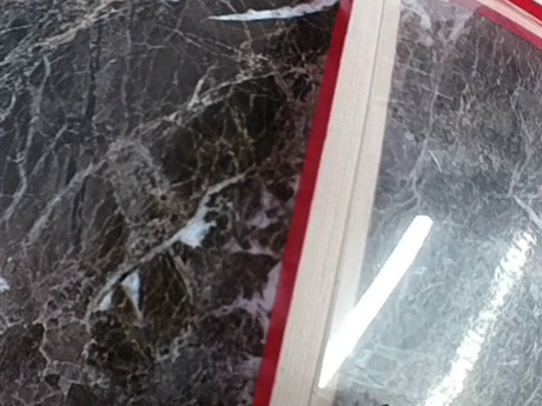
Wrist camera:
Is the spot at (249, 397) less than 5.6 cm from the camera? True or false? False.
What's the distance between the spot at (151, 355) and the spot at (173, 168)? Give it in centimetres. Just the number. 5.2
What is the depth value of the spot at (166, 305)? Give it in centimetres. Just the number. 10.5
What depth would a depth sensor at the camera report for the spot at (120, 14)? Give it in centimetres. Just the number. 11.6
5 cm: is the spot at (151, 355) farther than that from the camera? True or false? True.
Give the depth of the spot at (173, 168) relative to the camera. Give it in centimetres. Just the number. 11.1
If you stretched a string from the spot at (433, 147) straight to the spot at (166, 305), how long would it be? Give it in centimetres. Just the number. 9.7
